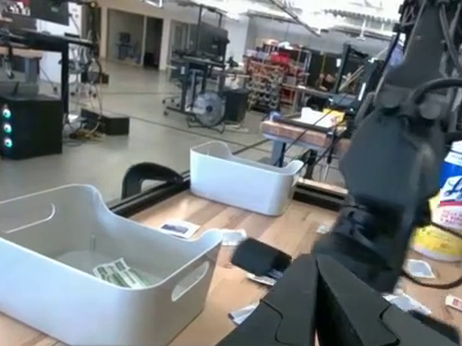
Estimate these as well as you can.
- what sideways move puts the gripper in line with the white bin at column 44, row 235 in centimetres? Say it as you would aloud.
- left twenty-six centimetres
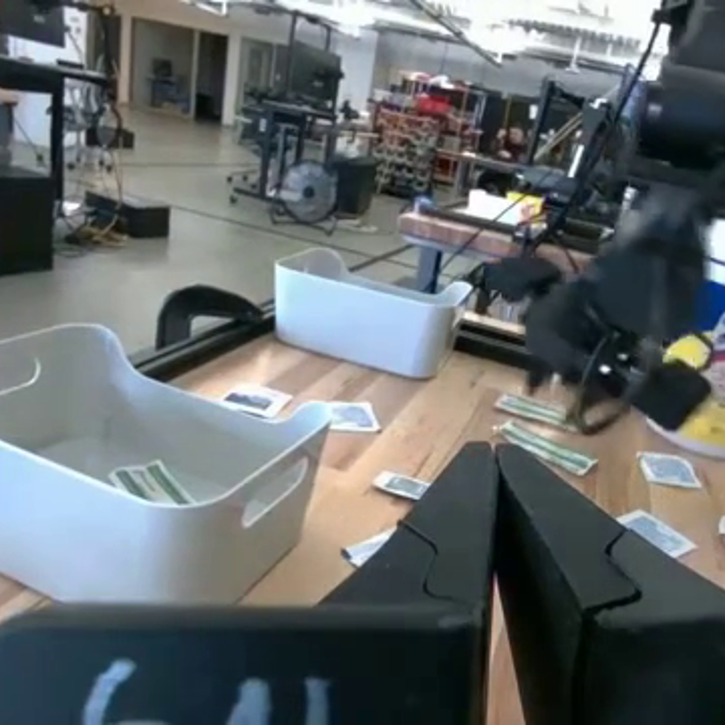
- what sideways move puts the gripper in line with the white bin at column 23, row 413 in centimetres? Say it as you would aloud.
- left twenty-six centimetres
